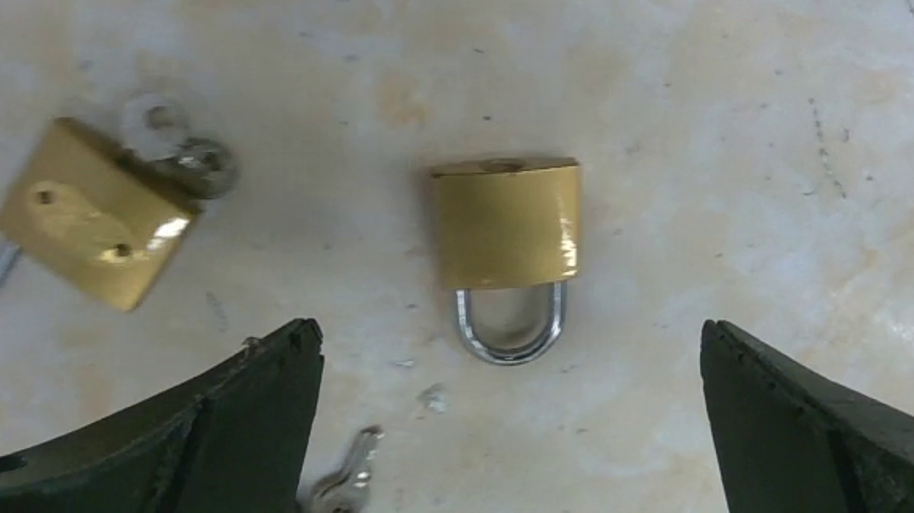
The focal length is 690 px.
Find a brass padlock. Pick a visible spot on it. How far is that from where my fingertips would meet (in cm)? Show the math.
Where the fingertips would meet: pixel (508, 339), depth ≈ 14.9 cm
Brass padlock: pixel (509, 201), depth ≈ 16.7 cm
Ahead = object depth − fingertip depth = 16.7 − 14.9 = 1.8 cm
Right of the fingertips ≈ 0.0 cm
Down from the fingertips ≈ -3.1 cm
Straight-line distance = √(ahead² + right² + down²) = √(1.8² + 0.0² + (-3.1)²) = 3.6 cm
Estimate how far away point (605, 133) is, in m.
0.180
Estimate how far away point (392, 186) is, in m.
0.175
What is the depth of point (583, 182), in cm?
18.3
